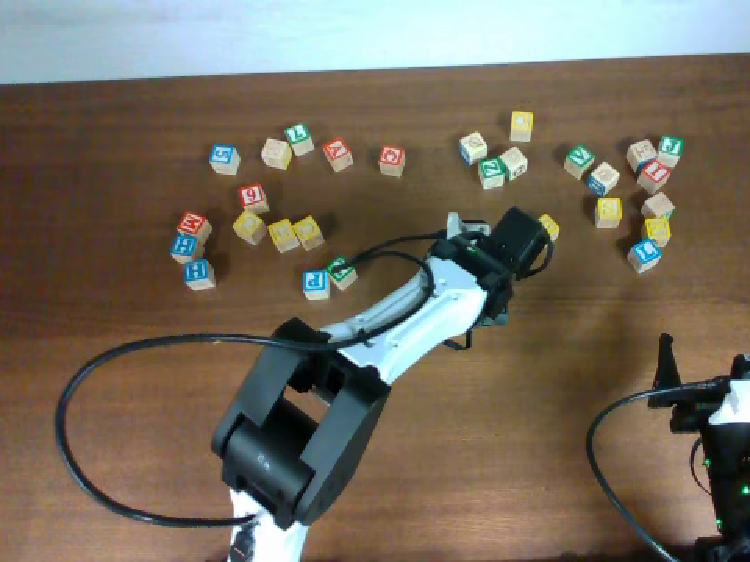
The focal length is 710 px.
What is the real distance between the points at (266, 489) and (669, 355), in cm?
43.6
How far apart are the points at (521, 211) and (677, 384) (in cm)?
23.5
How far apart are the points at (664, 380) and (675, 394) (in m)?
0.018
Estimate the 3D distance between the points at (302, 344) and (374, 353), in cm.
5.3
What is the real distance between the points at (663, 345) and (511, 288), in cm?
19.8
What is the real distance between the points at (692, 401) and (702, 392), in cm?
1.4
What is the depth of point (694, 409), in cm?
70.2
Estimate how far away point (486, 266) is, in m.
0.657
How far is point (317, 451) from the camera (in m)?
0.486
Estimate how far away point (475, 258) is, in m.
0.661
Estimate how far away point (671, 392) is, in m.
0.710
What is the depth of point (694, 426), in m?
0.739
